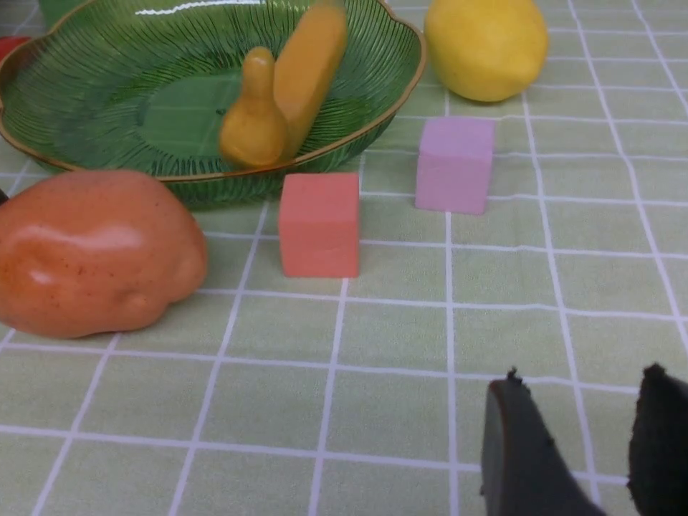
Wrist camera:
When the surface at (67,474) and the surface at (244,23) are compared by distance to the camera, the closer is the surface at (67,474).
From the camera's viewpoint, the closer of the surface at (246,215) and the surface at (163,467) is the surface at (163,467).
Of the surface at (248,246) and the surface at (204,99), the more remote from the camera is the surface at (204,99).
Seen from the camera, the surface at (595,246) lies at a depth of 31.0 cm.
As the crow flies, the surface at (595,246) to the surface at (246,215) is 17.3 cm.
